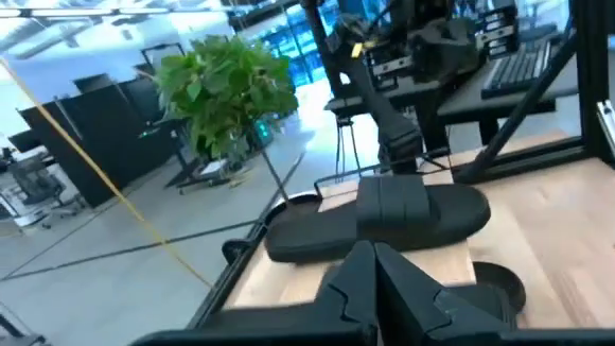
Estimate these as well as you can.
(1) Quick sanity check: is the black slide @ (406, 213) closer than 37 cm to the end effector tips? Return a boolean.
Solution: true
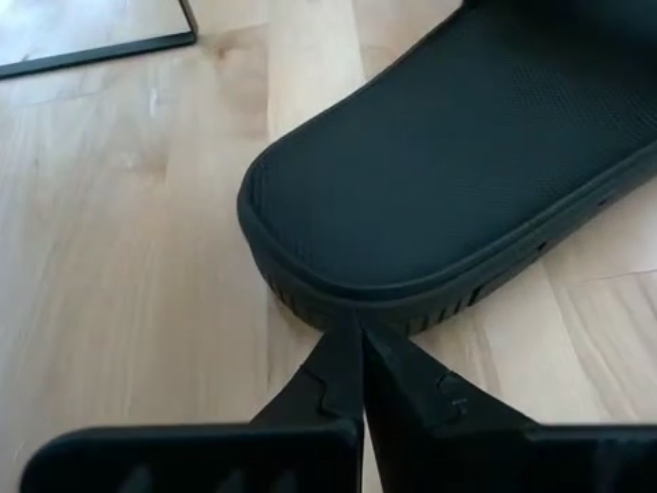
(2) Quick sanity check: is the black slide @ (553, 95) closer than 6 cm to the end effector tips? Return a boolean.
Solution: false
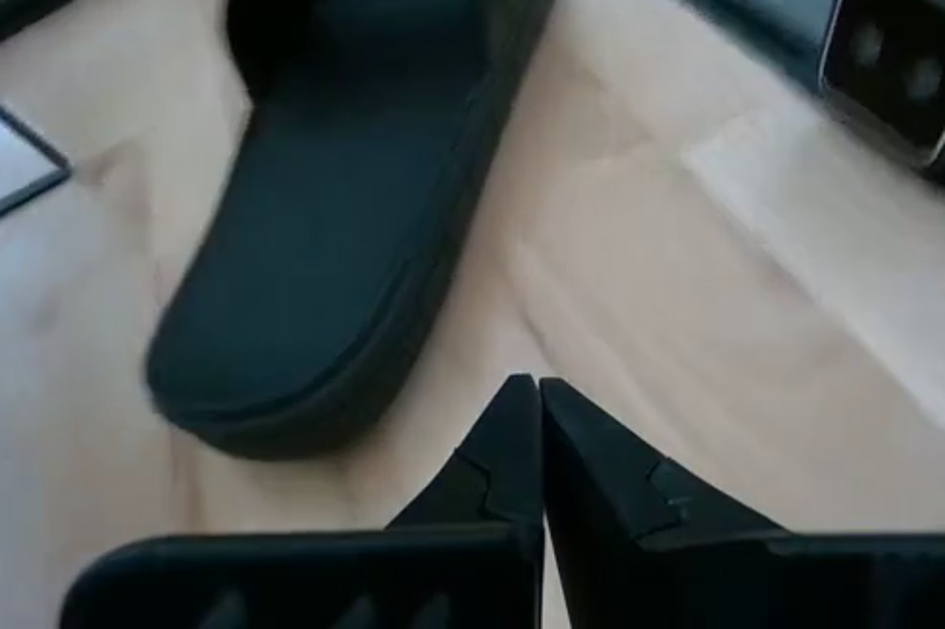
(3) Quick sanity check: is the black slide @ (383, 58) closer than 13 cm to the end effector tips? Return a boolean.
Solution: false
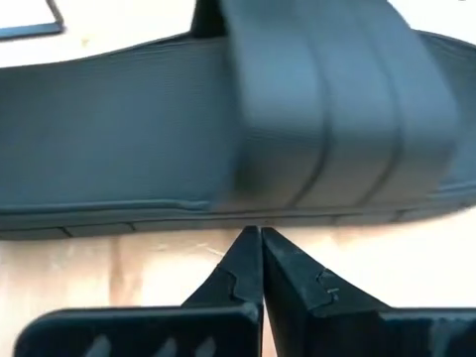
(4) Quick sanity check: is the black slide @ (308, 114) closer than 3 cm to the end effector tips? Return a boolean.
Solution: false
